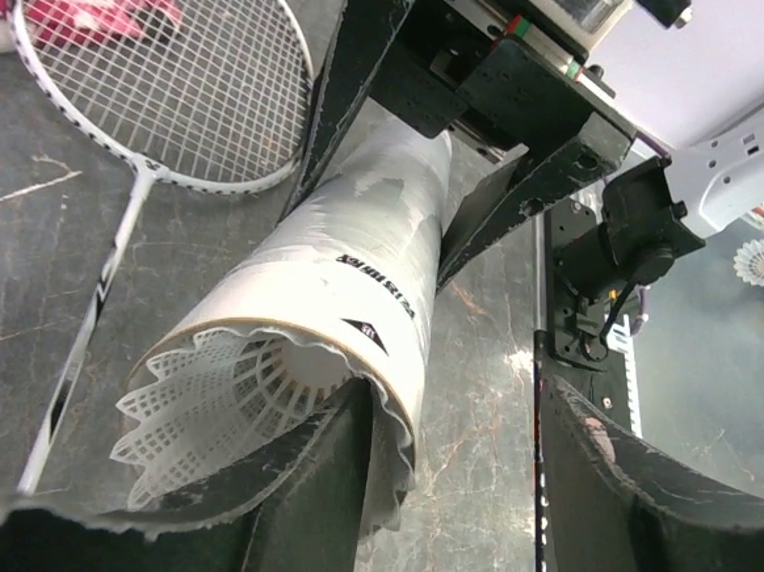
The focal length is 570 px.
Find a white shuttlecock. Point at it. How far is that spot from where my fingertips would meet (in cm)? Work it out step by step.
Where the fingertips would meet: pixel (454, 387), depth ≈ 14.9 cm
White shuttlecock: pixel (760, 261), depth ≈ 80.2 cm
Forward = object depth - fingertip depth = 80.2 - 14.9 = 65.3 cm
Right of the fingertips ≈ 42.6 cm
Down from the fingertips ≈ -9.7 cm
Total distance = sqrt(forward^2 + right^2 + down^2) = sqrt(65.3^2 + 42.6^2 + (-9.7)^2) = 78.6 cm
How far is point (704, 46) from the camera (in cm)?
68.6
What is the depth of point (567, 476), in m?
0.105
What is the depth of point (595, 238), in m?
0.534
